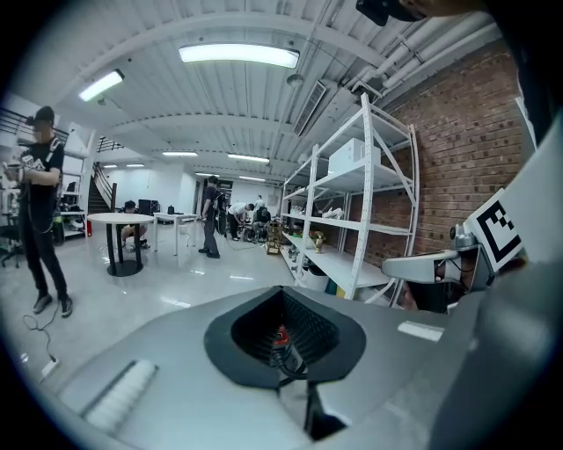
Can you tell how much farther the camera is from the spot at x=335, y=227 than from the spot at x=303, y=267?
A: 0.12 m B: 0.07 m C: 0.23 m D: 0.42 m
D: 0.42 m
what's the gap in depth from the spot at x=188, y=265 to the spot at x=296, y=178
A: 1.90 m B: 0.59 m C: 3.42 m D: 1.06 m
D: 1.06 m
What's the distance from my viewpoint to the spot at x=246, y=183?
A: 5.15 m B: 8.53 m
A: 5.15 m
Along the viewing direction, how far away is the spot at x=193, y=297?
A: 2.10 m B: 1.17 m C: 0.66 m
B: 1.17 m
